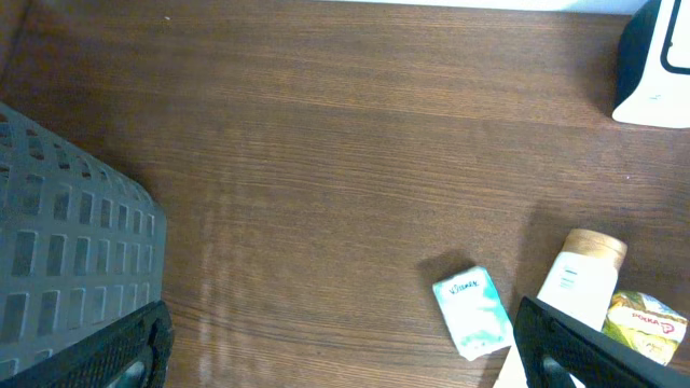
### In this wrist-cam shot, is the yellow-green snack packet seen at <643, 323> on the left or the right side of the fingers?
Right

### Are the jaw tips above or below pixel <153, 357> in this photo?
Above

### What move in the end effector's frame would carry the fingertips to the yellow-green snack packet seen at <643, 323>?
0.267 metres right, 0.168 metres down, 0.158 metres forward

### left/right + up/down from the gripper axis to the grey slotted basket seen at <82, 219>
0.197 metres left, 0.058 metres down

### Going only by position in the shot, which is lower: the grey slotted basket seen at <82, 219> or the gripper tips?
The gripper tips

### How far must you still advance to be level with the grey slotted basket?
0.153 metres

